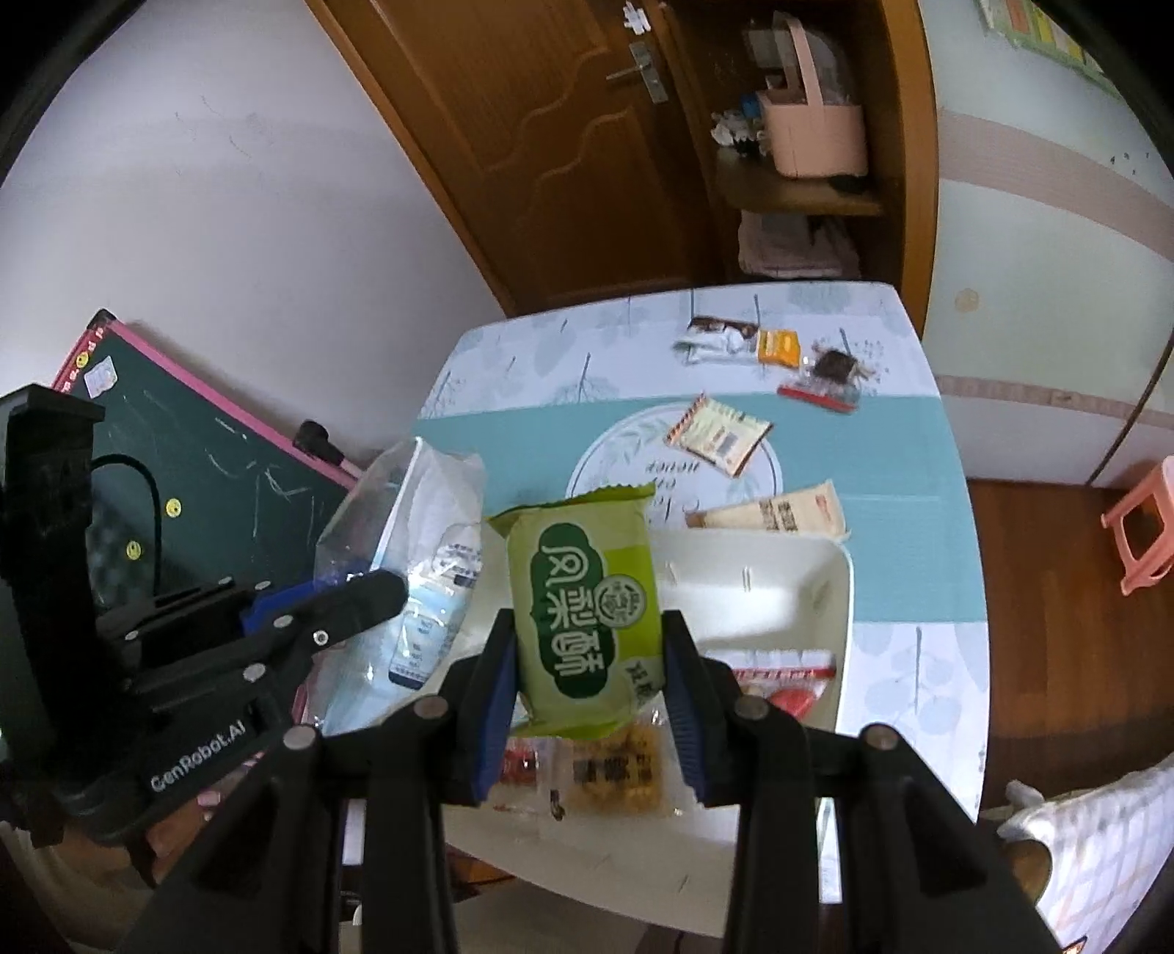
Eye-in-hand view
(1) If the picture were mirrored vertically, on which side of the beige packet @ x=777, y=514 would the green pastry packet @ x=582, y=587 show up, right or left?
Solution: left
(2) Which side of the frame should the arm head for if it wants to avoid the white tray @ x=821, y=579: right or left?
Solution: left
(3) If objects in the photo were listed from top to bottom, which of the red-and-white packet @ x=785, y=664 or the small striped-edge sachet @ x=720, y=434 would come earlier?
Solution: the small striped-edge sachet
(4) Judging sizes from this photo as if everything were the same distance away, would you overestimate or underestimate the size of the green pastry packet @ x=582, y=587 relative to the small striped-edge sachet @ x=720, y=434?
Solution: overestimate
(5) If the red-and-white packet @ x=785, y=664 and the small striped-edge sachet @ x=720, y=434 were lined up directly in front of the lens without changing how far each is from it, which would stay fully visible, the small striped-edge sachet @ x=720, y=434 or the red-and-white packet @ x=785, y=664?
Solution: the red-and-white packet
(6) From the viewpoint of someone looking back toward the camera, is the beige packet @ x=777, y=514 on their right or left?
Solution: left
